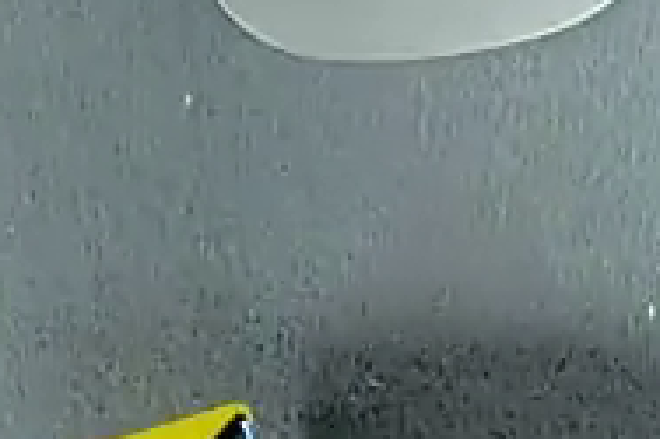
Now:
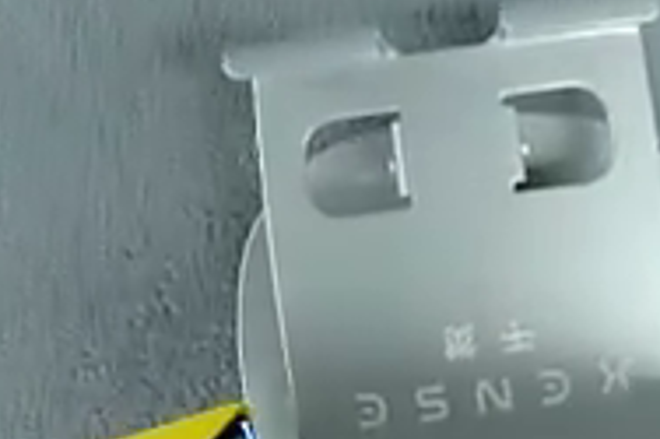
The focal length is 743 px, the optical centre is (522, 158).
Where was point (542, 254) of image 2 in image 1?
out of view
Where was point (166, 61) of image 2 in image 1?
out of view
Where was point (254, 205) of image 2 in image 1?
out of view
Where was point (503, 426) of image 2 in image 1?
out of view
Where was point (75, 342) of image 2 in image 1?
out of view
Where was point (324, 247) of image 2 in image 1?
out of view
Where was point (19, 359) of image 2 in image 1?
out of view
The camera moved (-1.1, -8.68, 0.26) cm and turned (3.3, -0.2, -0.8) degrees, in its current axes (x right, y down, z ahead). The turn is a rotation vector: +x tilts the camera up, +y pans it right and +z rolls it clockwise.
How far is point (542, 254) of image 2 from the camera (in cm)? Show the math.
Same point in image 1: out of view, so can't triangulate
Depth ≈ 10.4 cm
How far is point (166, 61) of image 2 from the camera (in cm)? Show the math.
Same point in image 1: out of view, so can't triangulate
Depth ≈ 12.2 cm
